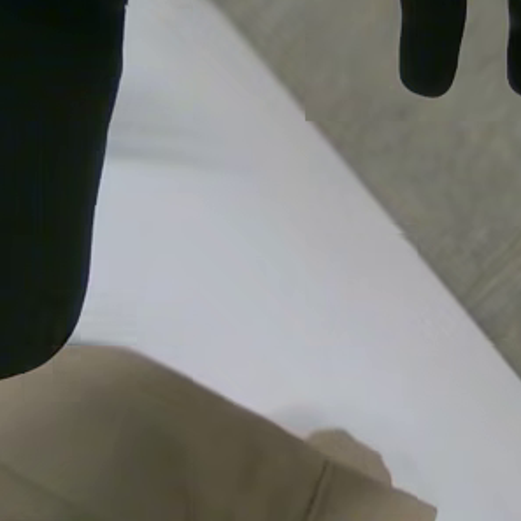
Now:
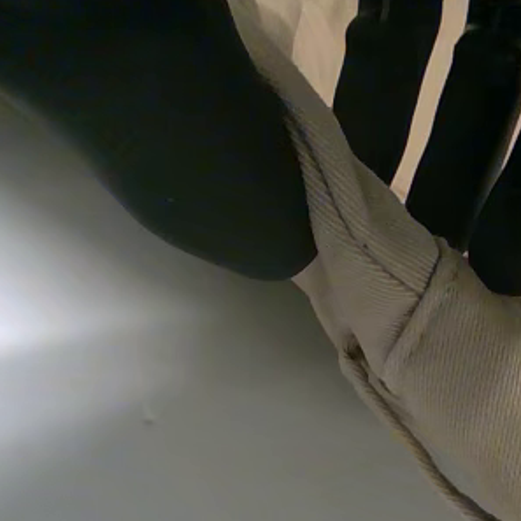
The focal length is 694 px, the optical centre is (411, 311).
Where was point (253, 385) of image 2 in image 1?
out of view
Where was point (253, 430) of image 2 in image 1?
out of view
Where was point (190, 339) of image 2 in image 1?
out of view
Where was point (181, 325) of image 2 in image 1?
out of view
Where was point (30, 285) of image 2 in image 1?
out of view
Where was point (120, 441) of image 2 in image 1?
out of view
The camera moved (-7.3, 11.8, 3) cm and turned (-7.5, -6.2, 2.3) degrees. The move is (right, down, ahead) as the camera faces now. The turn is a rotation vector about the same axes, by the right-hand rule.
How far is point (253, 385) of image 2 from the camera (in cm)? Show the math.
Match in image 1: out of view, so can't triangulate
Estimated depth ≈ 20.4 cm
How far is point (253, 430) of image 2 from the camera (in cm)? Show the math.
Match in image 1: out of view, so can't triangulate
Estimated depth ≈ 19.4 cm
